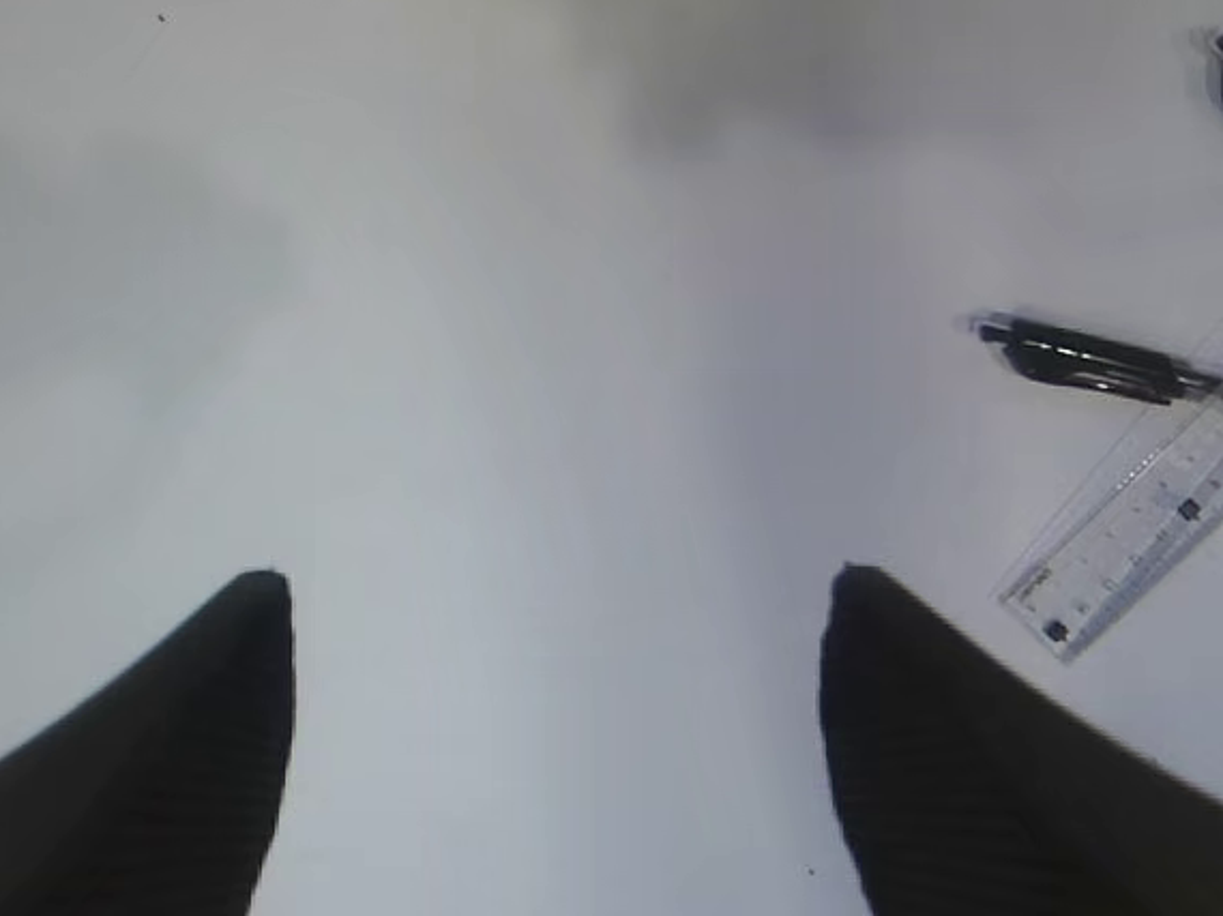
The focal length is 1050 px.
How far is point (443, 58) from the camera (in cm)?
30.1
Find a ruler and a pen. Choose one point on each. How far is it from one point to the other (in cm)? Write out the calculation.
Ruler: at (1121, 550), depth ≈ 30.5 cm
Pen: at (1043, 352), depth ≈ 29.8 cm
Gap in the image plane ≈ 6.2 cm
Depth gap = 30.5 - 29.8 = 0.7 cm
Distance = √(gap in the image plane² + depth gap²) = √(6.2² + 0.7²) = 6.2 cm
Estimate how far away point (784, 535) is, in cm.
30.6
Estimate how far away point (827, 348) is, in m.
0.304
